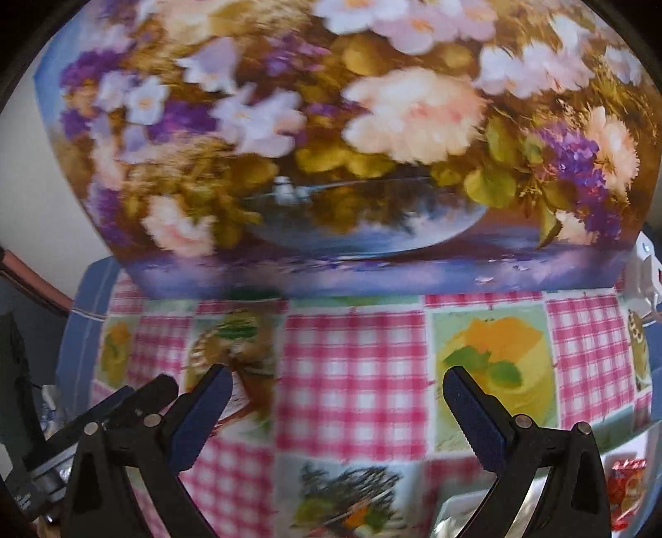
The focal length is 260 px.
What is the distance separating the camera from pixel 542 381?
150mm

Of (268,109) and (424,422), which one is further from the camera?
(424,422)

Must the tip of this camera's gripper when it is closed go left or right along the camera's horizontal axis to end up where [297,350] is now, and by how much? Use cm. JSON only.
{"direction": "left", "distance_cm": 3.4}

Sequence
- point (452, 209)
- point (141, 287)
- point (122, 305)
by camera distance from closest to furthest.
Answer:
point (452, 209)
point (141, 287)
point (122, 305)

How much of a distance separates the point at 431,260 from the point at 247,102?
0.548 ft

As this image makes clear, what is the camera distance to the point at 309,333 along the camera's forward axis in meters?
0.222

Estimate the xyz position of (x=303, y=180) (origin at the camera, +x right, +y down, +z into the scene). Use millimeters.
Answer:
(-20, -70, 148)

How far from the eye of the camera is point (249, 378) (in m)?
0.207

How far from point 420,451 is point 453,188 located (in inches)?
7.34

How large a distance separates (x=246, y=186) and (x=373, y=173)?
85mm

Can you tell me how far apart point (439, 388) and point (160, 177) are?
0.904 ft

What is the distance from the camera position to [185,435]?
62 millimetres

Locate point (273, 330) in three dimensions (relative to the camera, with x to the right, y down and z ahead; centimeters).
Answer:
(-5.8, 3.6, 23.2)

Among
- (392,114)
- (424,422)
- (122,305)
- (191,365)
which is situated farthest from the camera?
(122,305)

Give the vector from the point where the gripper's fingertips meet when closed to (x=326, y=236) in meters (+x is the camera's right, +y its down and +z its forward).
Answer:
(-0.008, -0.076, 0.051)

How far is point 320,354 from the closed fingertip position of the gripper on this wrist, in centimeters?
8.5

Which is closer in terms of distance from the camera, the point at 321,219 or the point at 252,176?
the point at 252,176

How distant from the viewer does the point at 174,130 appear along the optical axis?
12.1cm

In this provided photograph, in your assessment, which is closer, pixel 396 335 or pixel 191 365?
pixel 396 335

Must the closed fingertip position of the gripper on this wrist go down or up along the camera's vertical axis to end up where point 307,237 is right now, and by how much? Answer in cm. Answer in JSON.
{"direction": "up", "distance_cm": 7.6}

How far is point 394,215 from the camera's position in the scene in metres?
0.159

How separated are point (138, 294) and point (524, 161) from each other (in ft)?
1.595

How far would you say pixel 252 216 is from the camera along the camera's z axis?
17.4 centimetres

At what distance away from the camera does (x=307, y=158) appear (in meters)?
0.136

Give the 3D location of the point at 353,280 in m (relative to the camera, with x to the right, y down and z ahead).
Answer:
(0.015, -0.009, 0.210)

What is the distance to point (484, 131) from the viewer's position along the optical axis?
0.103 metres

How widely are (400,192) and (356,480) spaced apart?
21.0cm
